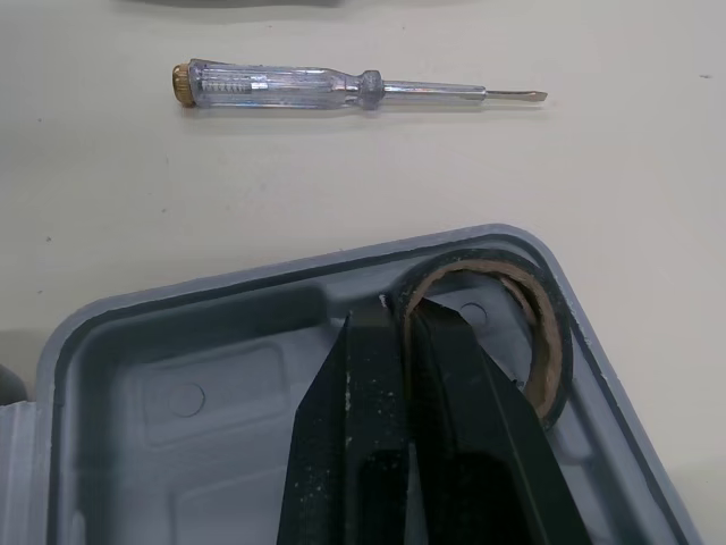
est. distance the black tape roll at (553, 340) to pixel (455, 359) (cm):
3.7
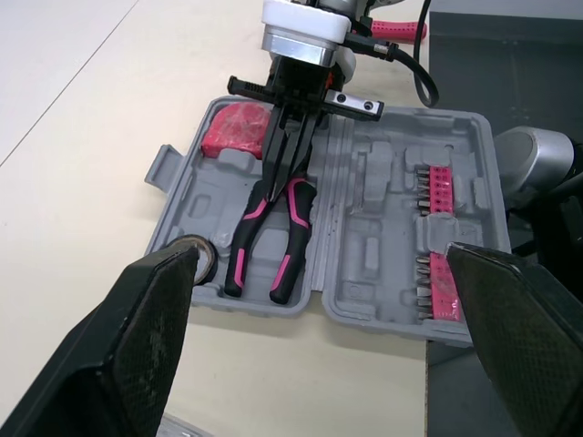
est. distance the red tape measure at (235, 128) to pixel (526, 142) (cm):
29.8
